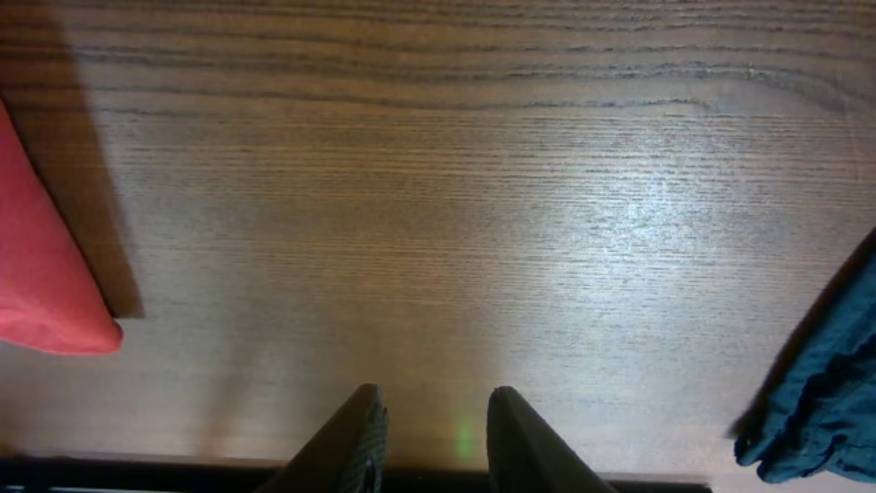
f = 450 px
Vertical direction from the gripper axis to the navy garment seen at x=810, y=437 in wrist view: down
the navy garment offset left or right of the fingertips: 21.7 cm to the right
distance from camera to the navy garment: 25.4 cm
